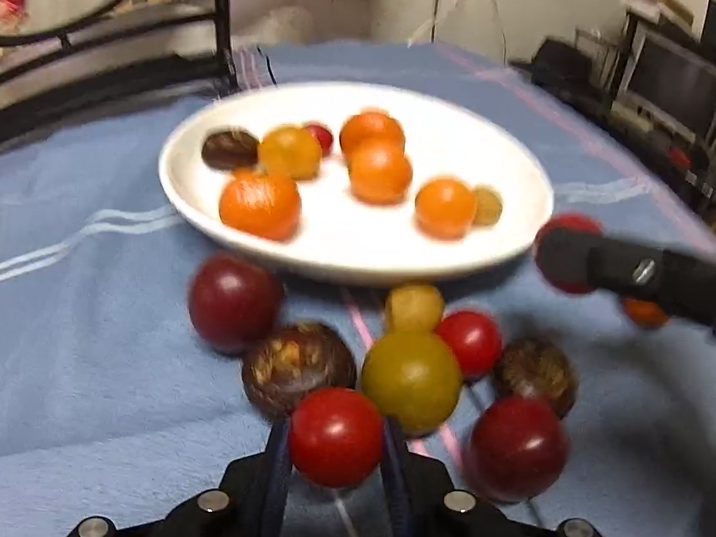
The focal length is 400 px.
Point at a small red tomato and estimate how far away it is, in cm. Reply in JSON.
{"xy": [336, 436], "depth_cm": 10.2}
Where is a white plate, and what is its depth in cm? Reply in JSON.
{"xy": [469, 137], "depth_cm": 28.7}
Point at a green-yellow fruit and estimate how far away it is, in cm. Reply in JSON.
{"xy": [411, 380], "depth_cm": 13.1}
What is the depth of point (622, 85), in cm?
98.2
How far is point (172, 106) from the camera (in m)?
0.359
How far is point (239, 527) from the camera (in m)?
0.072
